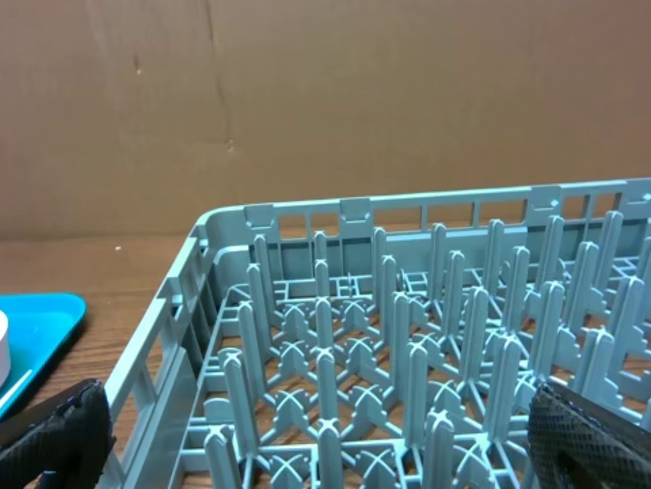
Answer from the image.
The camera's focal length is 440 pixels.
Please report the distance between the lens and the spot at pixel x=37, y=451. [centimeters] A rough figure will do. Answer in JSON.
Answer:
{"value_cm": 7}
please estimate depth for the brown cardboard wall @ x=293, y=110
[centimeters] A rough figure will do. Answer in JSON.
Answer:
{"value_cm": 57}
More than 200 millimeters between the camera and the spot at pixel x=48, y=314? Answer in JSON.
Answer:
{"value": true}
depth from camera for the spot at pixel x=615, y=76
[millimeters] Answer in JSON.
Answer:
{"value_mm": 553}
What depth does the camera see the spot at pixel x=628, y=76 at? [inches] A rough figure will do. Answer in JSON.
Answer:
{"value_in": 22}
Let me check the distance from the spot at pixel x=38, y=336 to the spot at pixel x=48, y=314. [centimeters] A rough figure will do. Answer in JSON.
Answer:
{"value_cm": 4}
